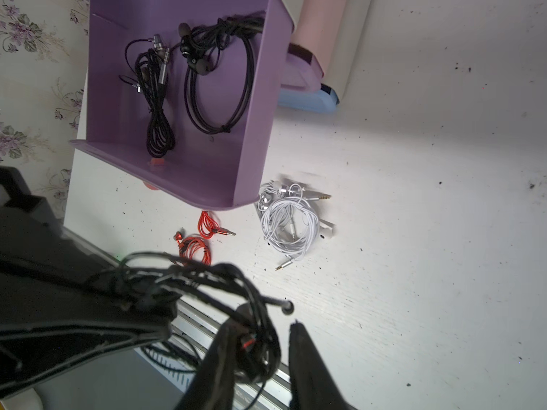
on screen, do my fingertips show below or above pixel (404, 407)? above
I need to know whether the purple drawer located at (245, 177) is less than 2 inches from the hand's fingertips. no
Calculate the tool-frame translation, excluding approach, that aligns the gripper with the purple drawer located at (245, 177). left 0.3 inches and up 1.0 inches
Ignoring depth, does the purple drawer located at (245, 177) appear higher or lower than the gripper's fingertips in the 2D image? higher
